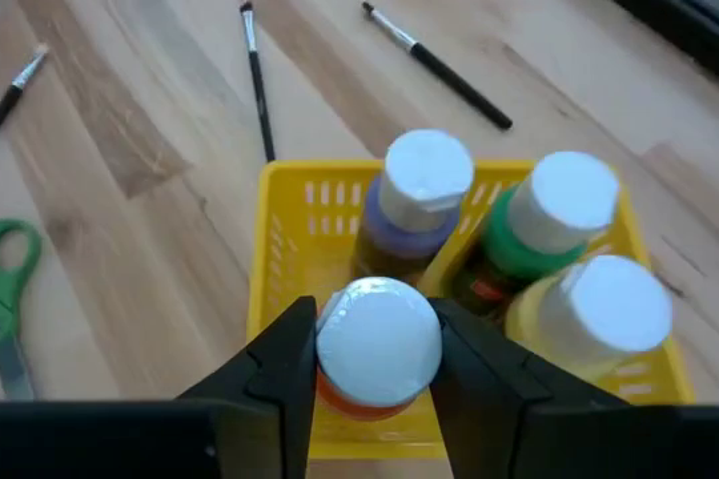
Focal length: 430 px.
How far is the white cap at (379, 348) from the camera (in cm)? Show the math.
Real size ≈ 2.6 cm
Opposite edges: (379, 277), (379, 406)
Size in pixels = 406 - 277 = 129 px
Depth = focal length × real size / size in pixels = 430 × 2.6 / 129 = 8.7 cm
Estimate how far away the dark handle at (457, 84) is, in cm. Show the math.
Real size ≈ 8.3 cm
Opposite edges: (412, 46), (509, 127)
Size in pixels = √((509 - 412)² + (127 - 46)²) = 126 px
Depth = focal length × real size / size in pixels = 430 × 8.3 / 126 = 28.3 cm
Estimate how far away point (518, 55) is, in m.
0.288
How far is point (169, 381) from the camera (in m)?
0.200
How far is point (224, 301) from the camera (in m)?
0.216
